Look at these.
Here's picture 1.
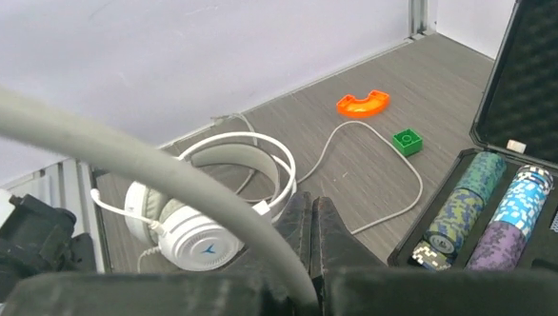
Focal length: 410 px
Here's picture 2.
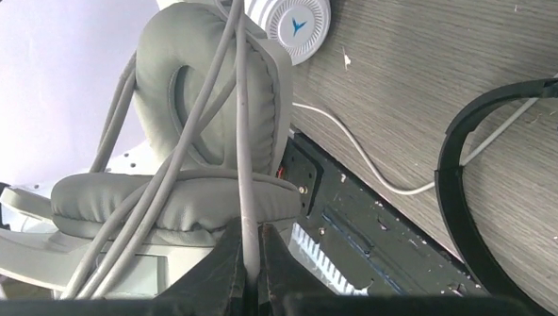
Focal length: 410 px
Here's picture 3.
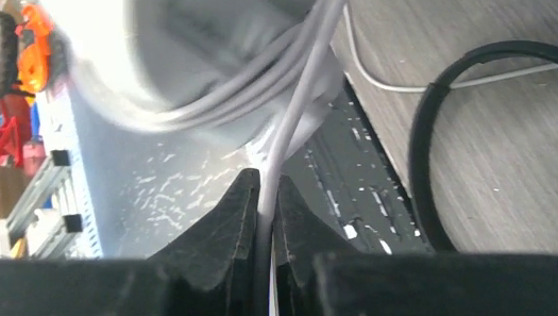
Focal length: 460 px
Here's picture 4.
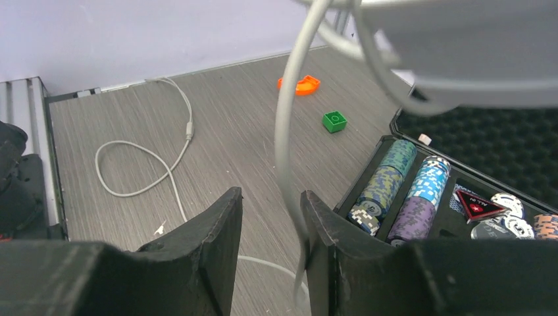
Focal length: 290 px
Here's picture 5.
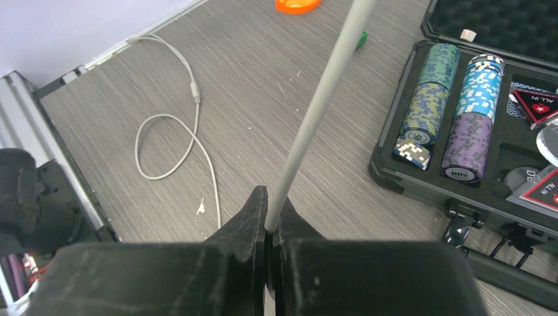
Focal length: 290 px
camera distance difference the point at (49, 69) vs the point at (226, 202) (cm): 14.9
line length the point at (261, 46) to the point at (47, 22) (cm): 35.2
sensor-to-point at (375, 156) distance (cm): 31.5
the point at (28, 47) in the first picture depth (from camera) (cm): 64.3
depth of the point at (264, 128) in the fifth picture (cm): 39.9
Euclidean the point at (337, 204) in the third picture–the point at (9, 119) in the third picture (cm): 275.5
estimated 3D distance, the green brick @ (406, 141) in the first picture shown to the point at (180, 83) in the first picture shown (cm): 42.2
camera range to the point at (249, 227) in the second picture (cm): 12.7
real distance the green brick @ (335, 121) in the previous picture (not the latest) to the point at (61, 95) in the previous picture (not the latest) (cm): 51.6
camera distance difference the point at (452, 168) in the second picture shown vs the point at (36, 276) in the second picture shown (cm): 15.1
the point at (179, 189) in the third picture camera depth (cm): 53.5
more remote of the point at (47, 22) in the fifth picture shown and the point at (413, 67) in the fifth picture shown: point at (47, 22) in the fifth picture shown
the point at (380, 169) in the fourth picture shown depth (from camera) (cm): 38.8
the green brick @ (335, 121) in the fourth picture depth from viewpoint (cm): 51.4
